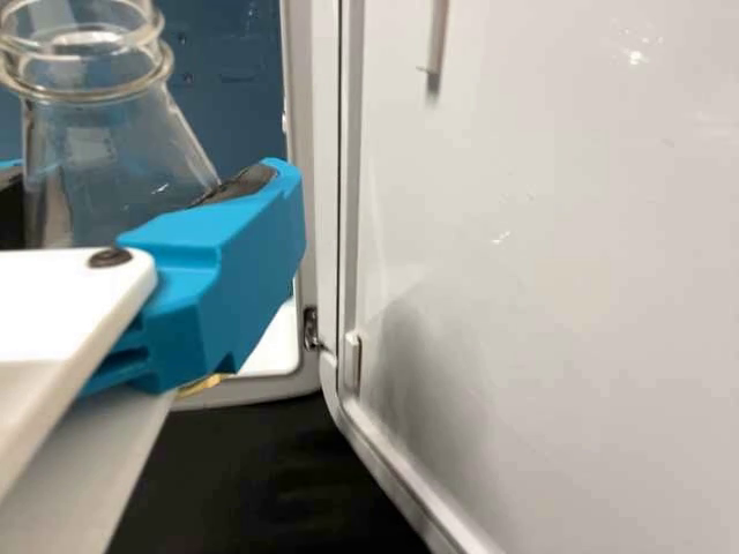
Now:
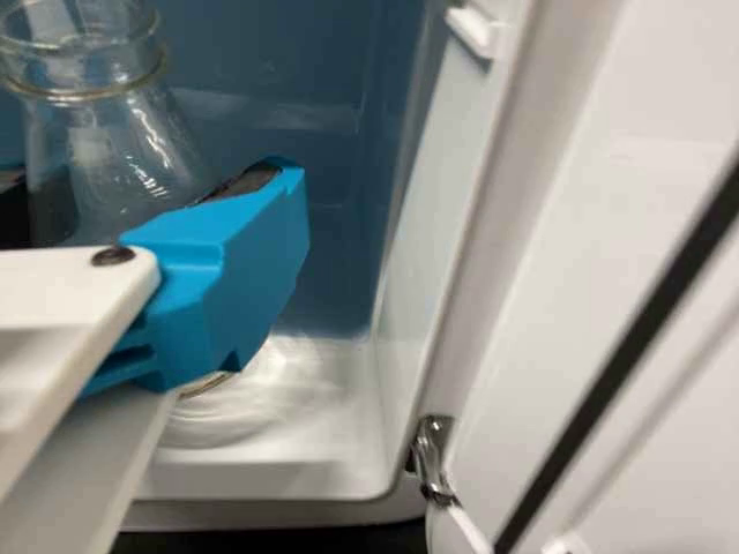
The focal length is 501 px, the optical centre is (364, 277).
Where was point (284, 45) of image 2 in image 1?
[233, 140]
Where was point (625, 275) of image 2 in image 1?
[334, 199]
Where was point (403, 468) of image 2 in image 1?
[302, 345]
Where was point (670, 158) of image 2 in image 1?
[332, 154]
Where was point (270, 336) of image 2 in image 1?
hidden
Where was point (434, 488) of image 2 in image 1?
[313, 344]
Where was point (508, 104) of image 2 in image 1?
[293, 146]
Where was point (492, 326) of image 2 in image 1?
[317, 245]
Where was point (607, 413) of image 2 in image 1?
[342, 256]
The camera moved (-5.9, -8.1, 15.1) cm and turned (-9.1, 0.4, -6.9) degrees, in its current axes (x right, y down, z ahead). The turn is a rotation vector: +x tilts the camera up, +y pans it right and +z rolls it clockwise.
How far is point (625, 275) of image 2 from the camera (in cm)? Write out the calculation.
Same point in image 1: (334, 199)
Lens distortion: small
Corrected for the turn = (334, 199) rotated by (9.1, -0.4, 6.9) degrees = (344, 111)
Disparity in x = 344 − 625 = -281 px
Pixels from centre = 344 − 364 = -20 px
Depth = (focal length × move right − pixels from centre × move ahead) / disparity = (501 × (-5.9) − (-20) × 15.1) / (-281) = (-2955.9 − (-302)) / (-281) = -2653.9 / (-281) = 9.4 cm
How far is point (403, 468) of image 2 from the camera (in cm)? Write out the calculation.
Same point in image 1: (302, 345)
Lens distortion: small
Corrected for the turn = (302, 345) rotated by (9.1, -0.4, 6.9) degrees = (296, 257)
Disparity in y = 257 − 468 = -211 px
Pixels from centre = 257 − 277 = -20 px
Depth = (focal length × move down − pixels from centre × move ahead) / disparity = (501 × (-8.1) − (-20) × 15.1) / (-211) = (-4058.1 − (-302)) / (-211) = -3756.1 / (-211) = 17.8 cm
